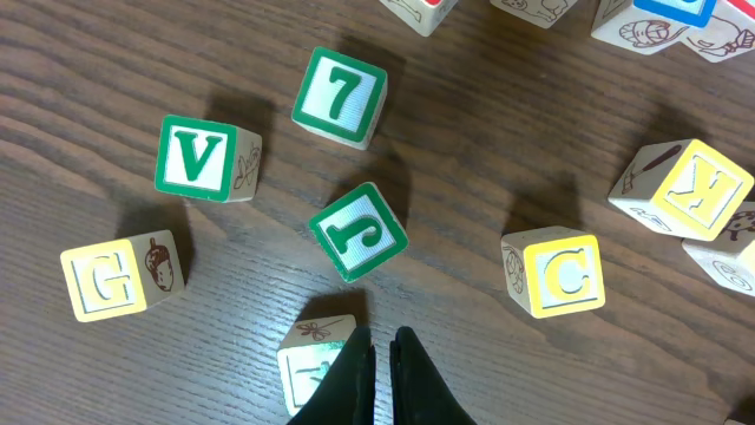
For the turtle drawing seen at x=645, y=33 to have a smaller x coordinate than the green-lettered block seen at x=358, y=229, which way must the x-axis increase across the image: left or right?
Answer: Left
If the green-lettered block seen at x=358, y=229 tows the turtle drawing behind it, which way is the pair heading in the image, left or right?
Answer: Left
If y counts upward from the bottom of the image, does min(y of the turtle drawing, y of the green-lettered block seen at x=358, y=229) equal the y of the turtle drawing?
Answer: No
